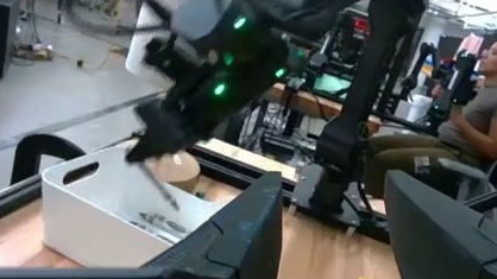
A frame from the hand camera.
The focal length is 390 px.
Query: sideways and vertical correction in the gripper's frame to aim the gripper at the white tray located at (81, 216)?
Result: 23.9 cm left, 16.9 cm down.
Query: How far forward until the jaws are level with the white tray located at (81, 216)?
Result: 24.1 cm.
